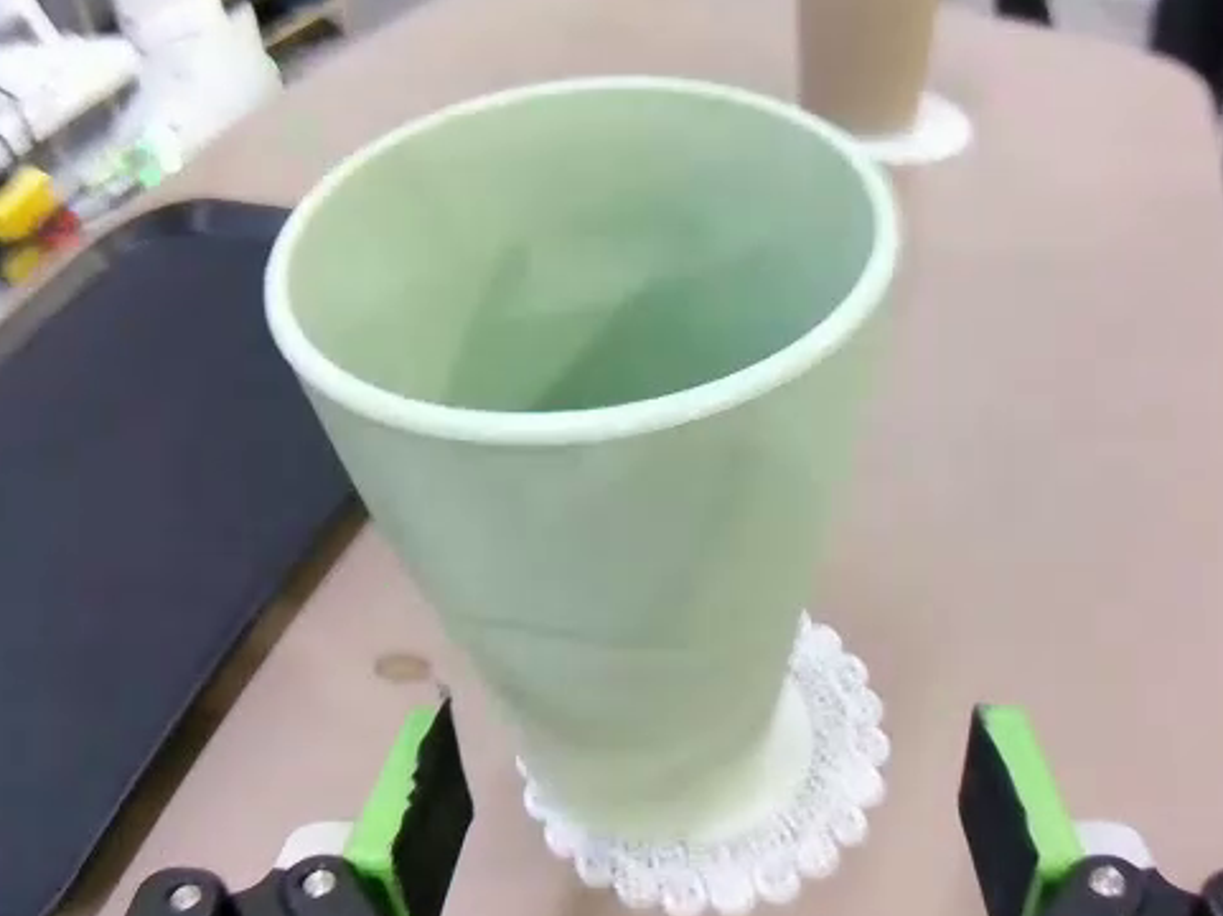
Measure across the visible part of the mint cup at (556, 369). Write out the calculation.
Physical size ≈ 10.4 cm
Edges: (473, 664), (640, 77)
Apparent size = sqrt((640 - 473)^2 + (664 - 77)^2) = 610 px
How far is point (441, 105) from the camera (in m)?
0.514
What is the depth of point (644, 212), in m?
0.164
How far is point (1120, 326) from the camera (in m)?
0.351
